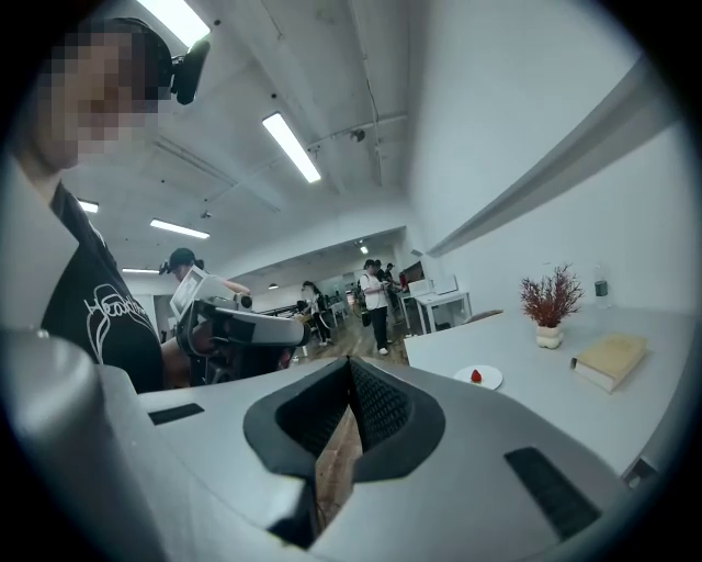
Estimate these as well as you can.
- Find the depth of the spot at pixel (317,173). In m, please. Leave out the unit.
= 2.11
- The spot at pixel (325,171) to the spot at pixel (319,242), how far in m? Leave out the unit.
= 1.38
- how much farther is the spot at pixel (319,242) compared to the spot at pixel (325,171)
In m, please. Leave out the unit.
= 0.76
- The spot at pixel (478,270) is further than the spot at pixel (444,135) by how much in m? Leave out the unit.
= 0.42
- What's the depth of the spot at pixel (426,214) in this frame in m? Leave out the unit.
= 2.29
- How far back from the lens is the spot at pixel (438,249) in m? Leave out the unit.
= 2.50
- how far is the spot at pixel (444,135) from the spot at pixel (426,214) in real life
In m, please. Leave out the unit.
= 1.30
